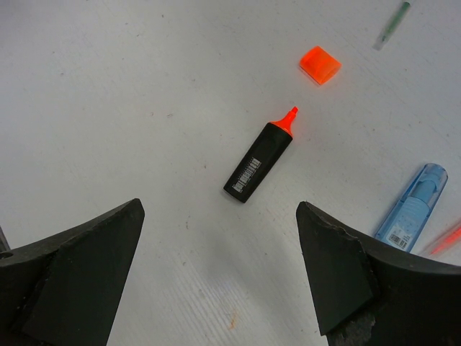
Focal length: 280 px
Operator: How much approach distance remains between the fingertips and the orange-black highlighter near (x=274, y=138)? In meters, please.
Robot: about 0.102 meters
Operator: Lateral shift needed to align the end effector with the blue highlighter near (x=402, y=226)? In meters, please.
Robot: 0.141 meters to the right
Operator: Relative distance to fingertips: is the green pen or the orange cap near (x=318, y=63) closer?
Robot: the orange cap
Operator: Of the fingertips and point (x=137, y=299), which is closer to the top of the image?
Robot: the fingertips
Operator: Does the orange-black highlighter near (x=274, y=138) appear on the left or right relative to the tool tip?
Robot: right
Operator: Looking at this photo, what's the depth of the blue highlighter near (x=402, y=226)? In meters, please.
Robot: about 0.220 meters
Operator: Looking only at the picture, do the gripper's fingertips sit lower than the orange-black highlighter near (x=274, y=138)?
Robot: yes
